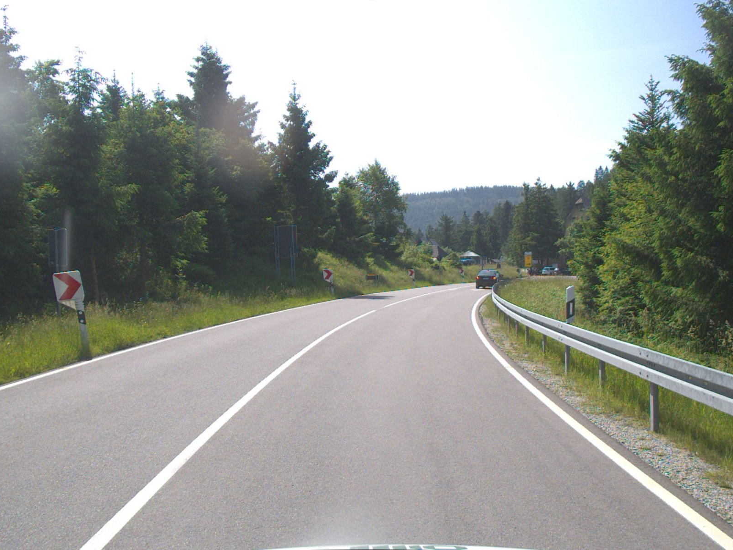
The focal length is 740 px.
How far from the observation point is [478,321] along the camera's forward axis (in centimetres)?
2274

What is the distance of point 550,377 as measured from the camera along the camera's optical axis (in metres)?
11.3

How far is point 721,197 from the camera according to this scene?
64.3 ft

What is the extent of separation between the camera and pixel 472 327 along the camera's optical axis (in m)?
20.0

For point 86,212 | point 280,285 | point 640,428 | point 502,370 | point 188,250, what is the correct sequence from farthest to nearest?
point 280,285 → point 188,250 → point 86,212 → point 502,370 → point 640,428

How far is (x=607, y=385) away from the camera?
920 cm

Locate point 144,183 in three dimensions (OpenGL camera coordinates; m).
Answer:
(-8.98, 3.52, -29.95)

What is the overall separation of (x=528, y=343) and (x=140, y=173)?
19.6 m

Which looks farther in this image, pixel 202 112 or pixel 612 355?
pixel 202 112

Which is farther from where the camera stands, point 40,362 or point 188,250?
point 188,250

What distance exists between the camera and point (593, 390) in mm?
9554

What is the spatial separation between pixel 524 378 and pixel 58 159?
66.1 feet

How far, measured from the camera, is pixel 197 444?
6.81 meters

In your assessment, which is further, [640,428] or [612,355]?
[612,355]

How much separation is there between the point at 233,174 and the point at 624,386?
109 feet

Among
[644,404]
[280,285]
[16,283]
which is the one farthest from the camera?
[280,285]

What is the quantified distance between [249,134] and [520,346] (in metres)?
34.1

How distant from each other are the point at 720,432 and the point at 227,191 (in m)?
36.1

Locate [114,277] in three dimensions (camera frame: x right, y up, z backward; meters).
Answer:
(-11.27, -0.08, -33.11)

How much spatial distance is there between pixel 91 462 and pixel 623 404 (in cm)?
588

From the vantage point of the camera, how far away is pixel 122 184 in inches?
1153

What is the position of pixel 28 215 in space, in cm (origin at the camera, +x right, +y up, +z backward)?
(-1046, 175, -2292)

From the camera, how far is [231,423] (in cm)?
732
